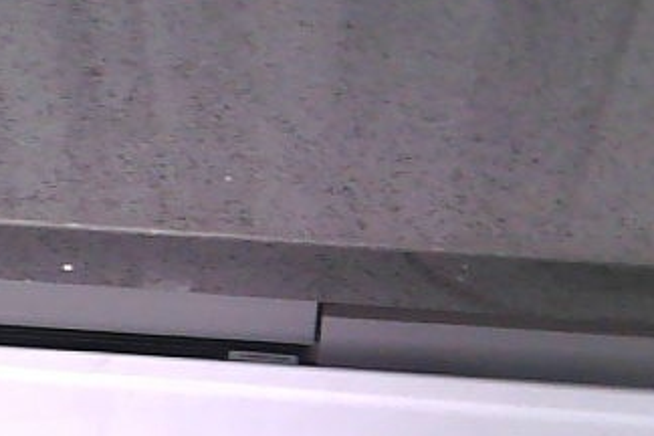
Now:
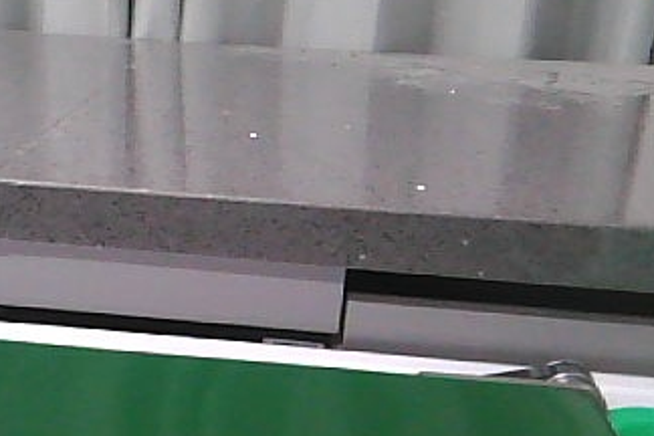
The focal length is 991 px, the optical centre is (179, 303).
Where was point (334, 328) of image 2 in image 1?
[308, 339]
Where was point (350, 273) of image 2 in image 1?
[324, 294]
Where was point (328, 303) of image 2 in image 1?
[300, 317]
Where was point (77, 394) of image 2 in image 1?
out of view
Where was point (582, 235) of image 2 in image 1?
[599, 270]
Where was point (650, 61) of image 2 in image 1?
out of view
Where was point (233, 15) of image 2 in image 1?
out of view
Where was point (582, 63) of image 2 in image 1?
out of view
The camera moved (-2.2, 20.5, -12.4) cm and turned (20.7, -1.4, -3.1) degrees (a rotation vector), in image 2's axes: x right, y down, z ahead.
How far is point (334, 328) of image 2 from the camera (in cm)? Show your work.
In image 1: (308, 339)
Lens distortion: small
Without the rotation = (308, 339) rotated by (-20.7, 1.4, 3.1) degrees = (332, 729)
Shift in y = 729 - 328 = 401 px
Pixels from centre = 729 - 303 = 426 px
Depth = (focal length × move down - pixels from centre × move ahead) / shift = (991 × 20.5 - 426 × (-12.4)) / 401 = (20315.5 - (-5282.4)) / 401 = 25597.9 / 401 = 63.8 cm
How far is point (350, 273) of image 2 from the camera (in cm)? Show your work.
In image 1: (324, 294)
Lens distortion: small
Without the rotation = (324, 294) rotated by (-20.7, 1.4, 3.1) degrees = (350, 677)
Shift in y = 677 - 273 = 404 px
Pixels from centre = 677 - 303 = 374 px
Depth = (focal length × move down - pixels from centre × move ahead) / shift = (991 × 20.5 - 374 × (-12.4)) / 404 = (20315.5 - (-4637.6)) / 404 = 24953.1 / 404 = 61.8 cm
